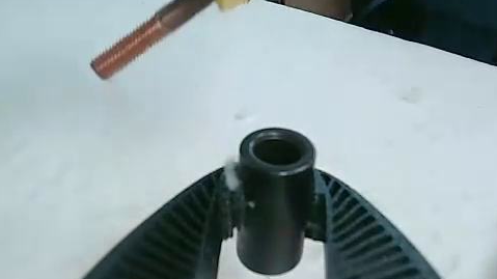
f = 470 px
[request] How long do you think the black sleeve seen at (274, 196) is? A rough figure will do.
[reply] My estimate is 43 mm.
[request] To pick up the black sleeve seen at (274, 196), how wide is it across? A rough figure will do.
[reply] 20 mm or so.
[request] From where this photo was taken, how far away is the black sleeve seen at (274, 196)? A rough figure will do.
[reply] I'd say 122 mm.
